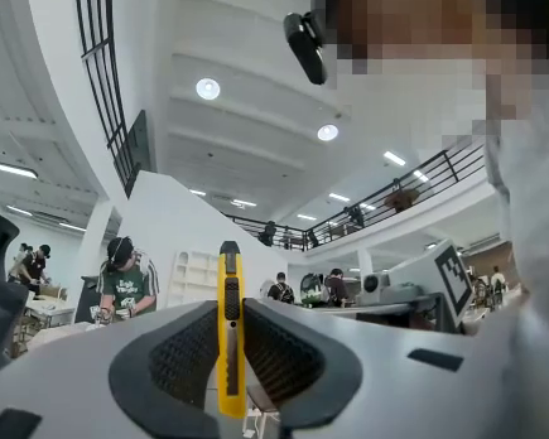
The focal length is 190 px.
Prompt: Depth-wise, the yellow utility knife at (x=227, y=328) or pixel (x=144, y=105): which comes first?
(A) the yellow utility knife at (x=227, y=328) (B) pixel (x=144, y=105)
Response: (A)

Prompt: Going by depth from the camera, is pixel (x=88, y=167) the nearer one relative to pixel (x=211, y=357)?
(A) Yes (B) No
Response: (B)

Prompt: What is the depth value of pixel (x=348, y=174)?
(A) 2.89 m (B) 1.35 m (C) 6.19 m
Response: (C)

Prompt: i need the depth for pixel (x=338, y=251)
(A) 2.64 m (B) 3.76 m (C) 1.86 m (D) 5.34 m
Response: (D)

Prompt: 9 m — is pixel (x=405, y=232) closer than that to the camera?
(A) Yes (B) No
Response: (A)

